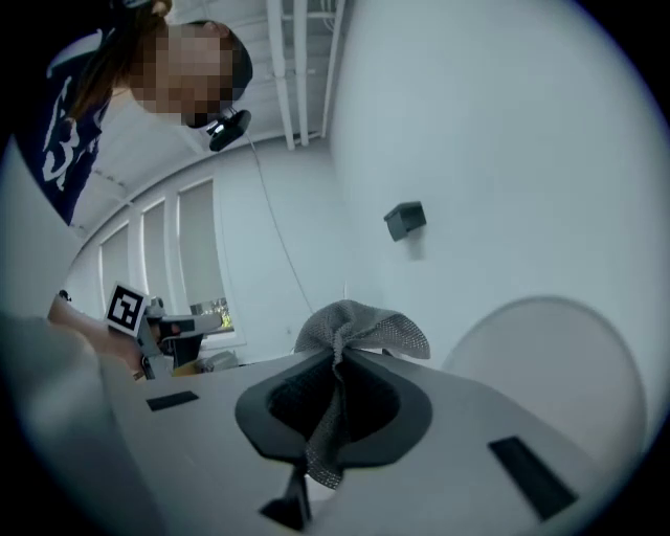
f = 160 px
camera-to-pixel x=339, y=164 distance (feet)	5.4
distance from camera to pixel x=291, y=271 (feet)	5.9
camera depth of pixel x=262, y=338 (feet)	5.6
